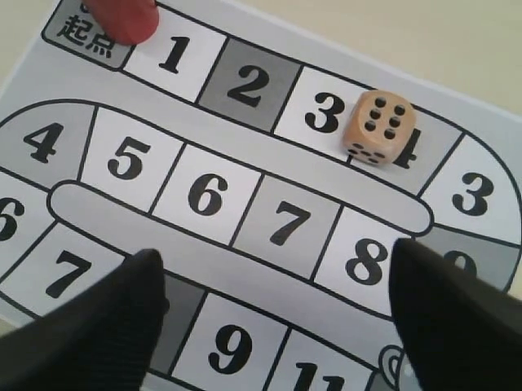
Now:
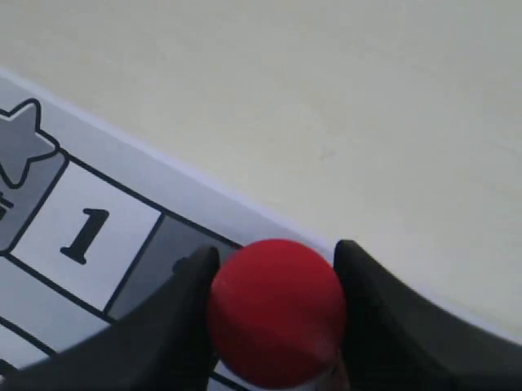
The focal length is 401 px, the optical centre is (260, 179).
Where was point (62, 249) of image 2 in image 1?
[160, 65]
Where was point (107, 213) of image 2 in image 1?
[188, 39]
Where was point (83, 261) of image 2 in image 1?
[176, 72]
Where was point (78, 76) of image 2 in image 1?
out of view
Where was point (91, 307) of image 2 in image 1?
[187, 100]
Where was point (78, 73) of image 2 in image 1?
out of view
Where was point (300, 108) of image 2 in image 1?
out of view
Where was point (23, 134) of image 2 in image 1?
out of view
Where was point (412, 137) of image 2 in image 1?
out of view
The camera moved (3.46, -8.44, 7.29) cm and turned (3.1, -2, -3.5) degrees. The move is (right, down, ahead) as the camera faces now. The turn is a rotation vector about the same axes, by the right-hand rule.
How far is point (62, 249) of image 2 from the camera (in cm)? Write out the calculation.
Same point in image 1: (160, 65)
Lens distortion: small
With the camera's turn undone = (160, 65) rotated by (-3.1, 2, 3.5) degrees = (182, 84)
Shift in y = 84 - 249 = -165 px
Pixels from centre = 84 - 179 = -95 px
Depth = (focal length × move down - pixels from centre × move ahead) / shift = (401 × (-8.44) - (-95) × 7.29) / (-165) = (-3384.44 - (-692.55)) / (-165) = -2691.89 / (-165) = 16.3 cm
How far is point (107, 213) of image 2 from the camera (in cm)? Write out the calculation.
Same point in image 1: (188, 39)
Lens distortion: small
With the camera's turn undone = (188, 39) rotated by (-3.1, 2, 3.5) degrees = (211, 60)
Shift in y = 60 - 213 = -153 px
Pixels from centre = 60 - 179 = -119 px
Depth = (focal length × move down - pixels from centre × move ahead) / shift = (401 × (-8.44) - (-119) × 7.29) / (-153) = (-3384.44 - (-867.51)) / (-153) = -2516.93 / (-153) = 16.5 cm
